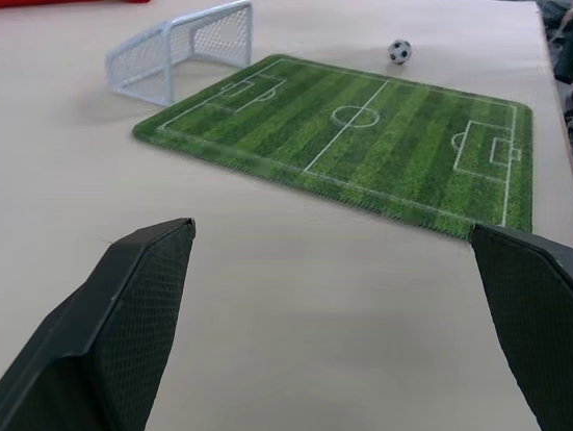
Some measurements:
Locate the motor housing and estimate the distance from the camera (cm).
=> I don't see any motor housing in this image.
